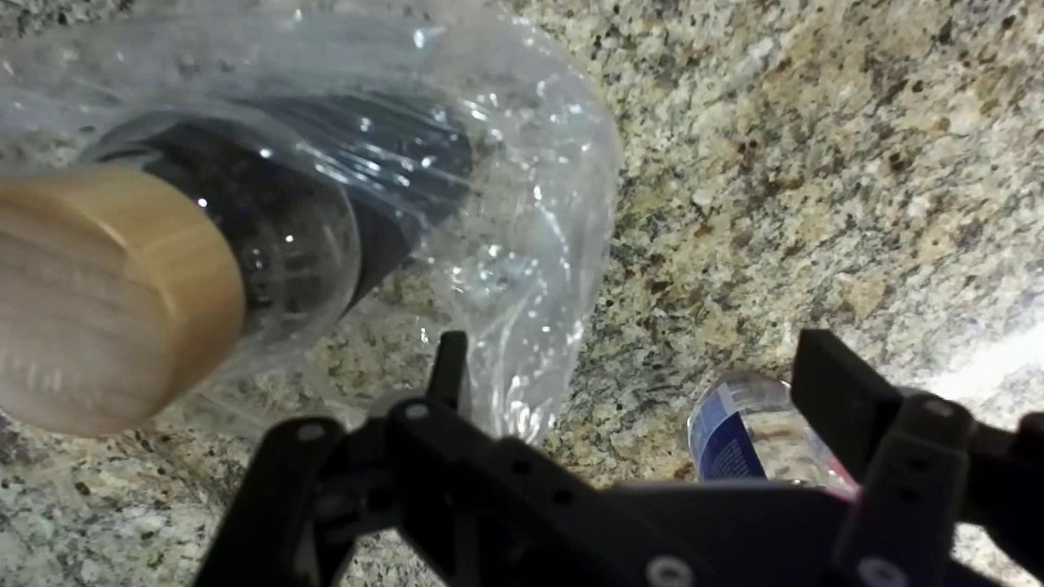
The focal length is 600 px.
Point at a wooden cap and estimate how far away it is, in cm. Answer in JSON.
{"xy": [121, 284], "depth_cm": 10.3}
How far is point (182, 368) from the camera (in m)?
0.111
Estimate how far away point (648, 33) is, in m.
0.286
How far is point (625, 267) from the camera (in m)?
0.325
